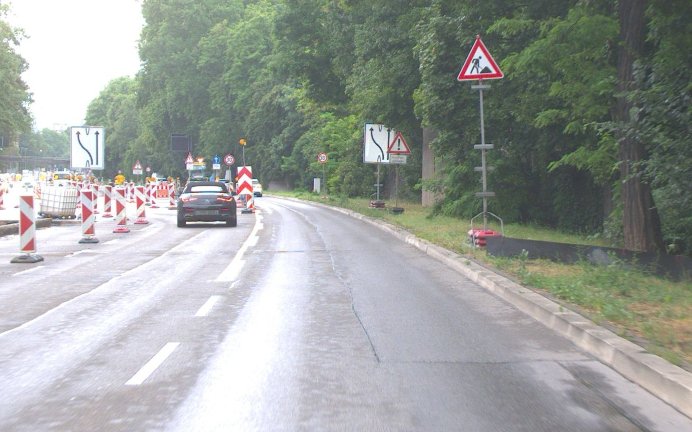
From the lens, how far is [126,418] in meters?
10.6

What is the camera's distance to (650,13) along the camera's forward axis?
28.5m

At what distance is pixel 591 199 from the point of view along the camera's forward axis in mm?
44287

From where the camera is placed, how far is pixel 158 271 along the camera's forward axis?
26199 millimetres

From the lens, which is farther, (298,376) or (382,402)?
(298,376)

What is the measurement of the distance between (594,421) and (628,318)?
5.05 meters

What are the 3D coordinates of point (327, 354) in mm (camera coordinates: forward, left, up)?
(14316, 165, -1195)

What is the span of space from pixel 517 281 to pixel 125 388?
9786mm

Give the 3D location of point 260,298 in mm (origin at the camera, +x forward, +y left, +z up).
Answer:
(20579, 1071, -1030)

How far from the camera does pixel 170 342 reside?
15.4m

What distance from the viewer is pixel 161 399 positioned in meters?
11.5

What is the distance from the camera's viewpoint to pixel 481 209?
4622cm

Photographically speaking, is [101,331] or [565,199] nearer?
[101,331]

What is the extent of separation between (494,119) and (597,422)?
28.4m

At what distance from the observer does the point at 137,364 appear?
13.6 m

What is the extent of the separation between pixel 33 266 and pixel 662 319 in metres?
14.9

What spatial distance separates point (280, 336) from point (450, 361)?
277 centimetres

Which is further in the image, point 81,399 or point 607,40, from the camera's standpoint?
point 607,40

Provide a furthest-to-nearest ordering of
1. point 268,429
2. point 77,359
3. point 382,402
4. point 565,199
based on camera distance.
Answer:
point 565,199 > point 77,359 > point 382,402 > point 268,429

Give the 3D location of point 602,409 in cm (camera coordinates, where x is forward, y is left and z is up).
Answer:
(1094, -171, -128)

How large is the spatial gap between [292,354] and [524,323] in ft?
12.0

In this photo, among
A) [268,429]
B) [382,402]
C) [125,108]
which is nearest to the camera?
[268,429]

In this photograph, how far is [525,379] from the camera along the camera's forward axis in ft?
41.7
